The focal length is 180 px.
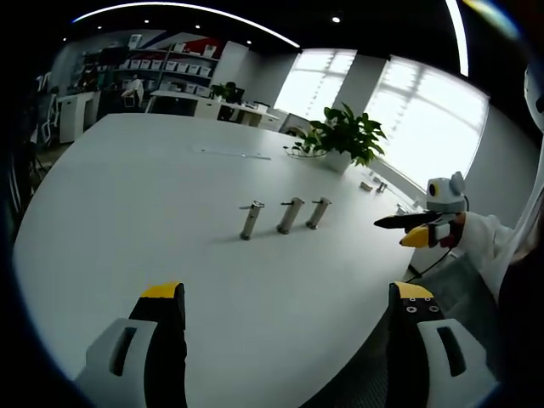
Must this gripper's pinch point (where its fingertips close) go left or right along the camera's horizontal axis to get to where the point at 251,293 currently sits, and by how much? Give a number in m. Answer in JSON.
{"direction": "left", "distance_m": 0.042}

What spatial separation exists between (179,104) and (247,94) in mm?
2448

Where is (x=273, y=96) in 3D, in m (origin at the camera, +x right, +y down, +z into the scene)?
(-0.269, -2.812, 3.944)

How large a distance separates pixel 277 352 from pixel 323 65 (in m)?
4.176

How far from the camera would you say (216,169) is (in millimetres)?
419

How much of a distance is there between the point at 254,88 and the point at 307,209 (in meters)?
5.502

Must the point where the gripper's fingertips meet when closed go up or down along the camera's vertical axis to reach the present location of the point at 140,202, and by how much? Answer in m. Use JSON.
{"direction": "up", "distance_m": 0.066}

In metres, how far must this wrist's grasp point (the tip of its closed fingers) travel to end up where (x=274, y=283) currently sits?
0.112

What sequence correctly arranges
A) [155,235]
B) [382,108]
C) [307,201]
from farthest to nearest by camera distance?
[382,108] > [307,201] > [155,235]

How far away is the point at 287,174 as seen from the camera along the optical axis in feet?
1.902

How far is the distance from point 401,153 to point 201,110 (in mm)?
2987

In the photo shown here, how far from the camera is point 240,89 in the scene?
3101 millimetres

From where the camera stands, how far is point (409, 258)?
42.4 cm

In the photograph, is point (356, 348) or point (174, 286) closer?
point (174, 286)

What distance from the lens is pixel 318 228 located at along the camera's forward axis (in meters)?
0.375

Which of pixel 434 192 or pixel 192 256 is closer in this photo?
pixel 192 256

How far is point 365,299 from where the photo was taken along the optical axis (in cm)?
24.5

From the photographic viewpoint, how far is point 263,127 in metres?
3.064

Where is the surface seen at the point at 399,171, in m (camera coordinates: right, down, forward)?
(1.564, -0.489, 2.048)

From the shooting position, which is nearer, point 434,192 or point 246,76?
point 434,192

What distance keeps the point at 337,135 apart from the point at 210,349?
2.992ft

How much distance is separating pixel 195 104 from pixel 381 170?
304.2 centimetres

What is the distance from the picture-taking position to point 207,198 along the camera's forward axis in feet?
1.027

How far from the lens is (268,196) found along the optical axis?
40.4 centimetres

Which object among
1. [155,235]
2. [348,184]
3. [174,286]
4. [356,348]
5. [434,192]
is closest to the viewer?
[174,286]

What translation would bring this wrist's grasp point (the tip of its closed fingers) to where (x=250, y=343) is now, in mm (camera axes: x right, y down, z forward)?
(-37, 79, 25)

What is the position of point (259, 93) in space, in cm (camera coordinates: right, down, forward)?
(-68.9, -325.4, 435.3)
